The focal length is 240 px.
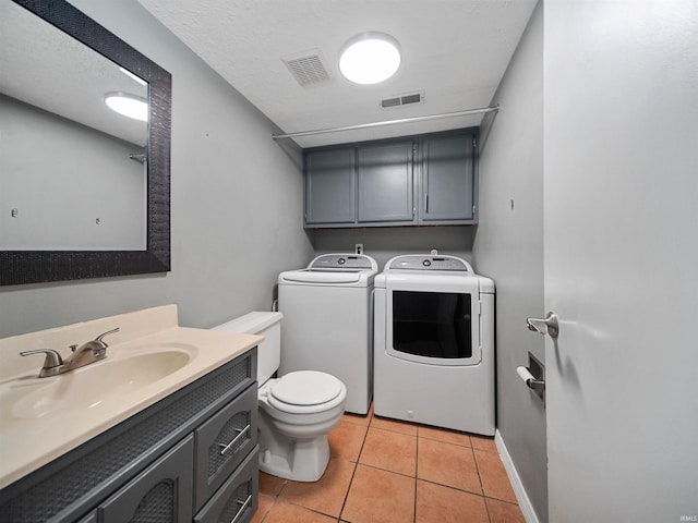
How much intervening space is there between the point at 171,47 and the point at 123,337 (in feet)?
4.63

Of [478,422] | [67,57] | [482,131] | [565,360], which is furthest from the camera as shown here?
[482,131]

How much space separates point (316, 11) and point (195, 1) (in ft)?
1.72

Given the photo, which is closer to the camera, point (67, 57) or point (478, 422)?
point (67, 57)

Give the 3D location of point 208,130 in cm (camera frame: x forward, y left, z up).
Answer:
(142, 82, 77)

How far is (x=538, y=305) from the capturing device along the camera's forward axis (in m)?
1.05

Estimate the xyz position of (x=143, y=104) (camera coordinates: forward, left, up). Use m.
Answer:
(1.10, 0.93, 0.71)

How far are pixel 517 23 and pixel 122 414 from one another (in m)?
2.10

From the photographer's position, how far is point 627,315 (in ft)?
1.26

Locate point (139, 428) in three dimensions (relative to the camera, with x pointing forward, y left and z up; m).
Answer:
(0.64, 0.55, -0.44)

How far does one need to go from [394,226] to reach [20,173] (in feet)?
7.23

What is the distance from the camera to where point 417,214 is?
7.49 feet

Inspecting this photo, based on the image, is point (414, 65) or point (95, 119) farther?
point (414, 65)

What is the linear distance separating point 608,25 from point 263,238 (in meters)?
1.90

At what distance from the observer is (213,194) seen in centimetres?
145

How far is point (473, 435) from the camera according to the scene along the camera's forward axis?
169cm

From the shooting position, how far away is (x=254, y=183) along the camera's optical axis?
181 centimetres

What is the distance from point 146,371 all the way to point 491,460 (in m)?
1.92

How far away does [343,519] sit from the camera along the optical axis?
1148 mm

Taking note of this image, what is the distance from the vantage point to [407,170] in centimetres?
229

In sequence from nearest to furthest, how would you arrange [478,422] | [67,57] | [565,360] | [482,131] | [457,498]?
[565,360], [67,57], [457,498], [478,422], [482,131]

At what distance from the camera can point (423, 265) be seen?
86.5 inches

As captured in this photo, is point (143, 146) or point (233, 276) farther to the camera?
point (233, 276)
